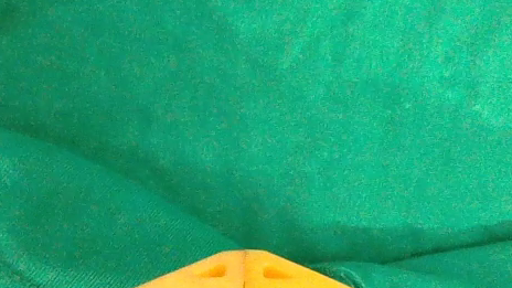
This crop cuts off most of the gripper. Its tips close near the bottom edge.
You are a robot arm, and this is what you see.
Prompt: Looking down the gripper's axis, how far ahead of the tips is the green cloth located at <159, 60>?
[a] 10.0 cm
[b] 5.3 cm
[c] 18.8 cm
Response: b

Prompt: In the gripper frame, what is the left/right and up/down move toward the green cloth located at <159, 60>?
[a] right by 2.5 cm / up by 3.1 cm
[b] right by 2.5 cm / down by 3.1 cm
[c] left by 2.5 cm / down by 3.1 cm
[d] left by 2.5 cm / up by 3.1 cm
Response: d

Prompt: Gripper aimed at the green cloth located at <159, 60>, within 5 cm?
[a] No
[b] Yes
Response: b

